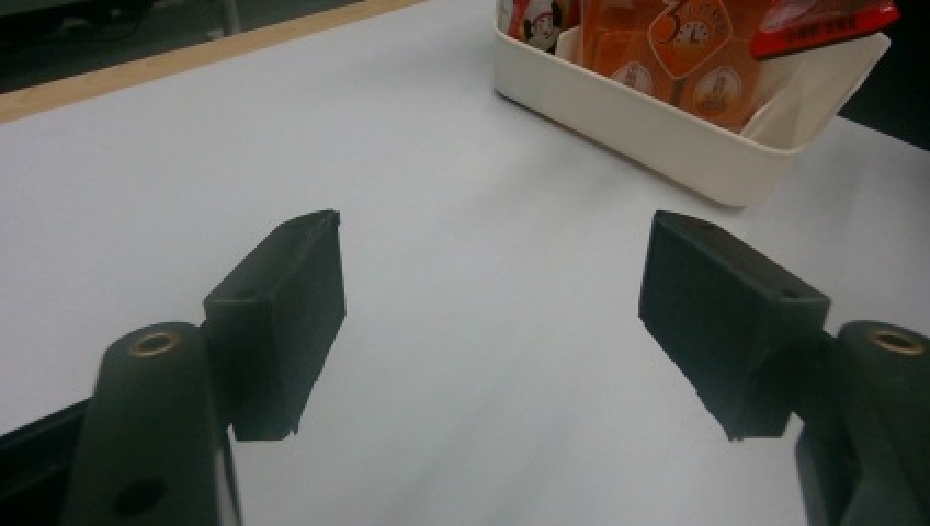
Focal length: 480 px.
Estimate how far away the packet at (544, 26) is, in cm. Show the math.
Actual size ≈ 5.2 cm
Edges: (498, 26), (571, 26)
Apparent size = 571 - 498 = 73 px
Depth = focal length × actual size / apparent size = 480 × 5.2 / 73 = 34.2 cm
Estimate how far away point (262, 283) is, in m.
0.074
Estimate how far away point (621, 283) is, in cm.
25.9
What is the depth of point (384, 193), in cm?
28.4
